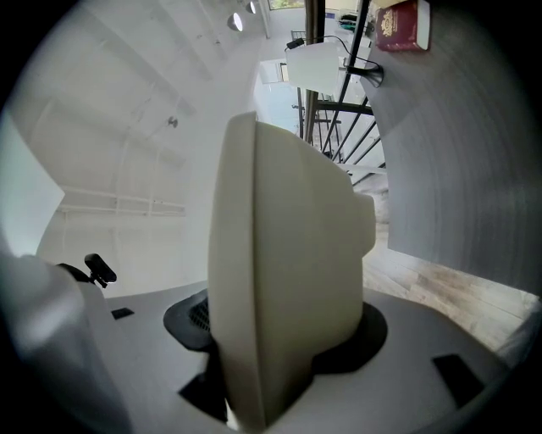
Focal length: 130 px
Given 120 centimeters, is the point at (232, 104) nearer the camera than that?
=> no
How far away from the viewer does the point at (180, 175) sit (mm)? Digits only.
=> 2545
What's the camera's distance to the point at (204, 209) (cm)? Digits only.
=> 251.8
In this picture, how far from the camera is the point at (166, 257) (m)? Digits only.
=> 2.062
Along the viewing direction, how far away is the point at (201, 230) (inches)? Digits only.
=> 98.9
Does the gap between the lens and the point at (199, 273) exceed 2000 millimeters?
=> yes
